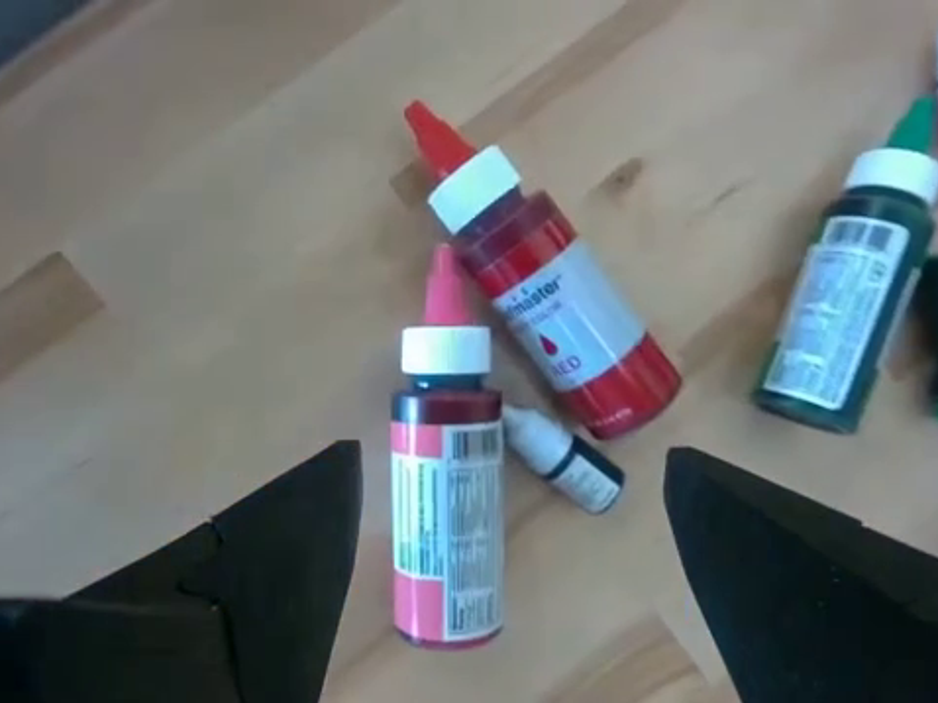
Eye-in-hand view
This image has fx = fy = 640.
If this shot were displayed mirrored, like a selfie preview, is the tiny dark bottle located at x=572, y=468 on the left or right of the green bottle located at x=846, y=295? Right
If someone looked at this image through the back of the sheet, on which side of the green bottle located at x=846, y=295 would they see the tiny dark bottle located at x=572, y=468, left or right? Right
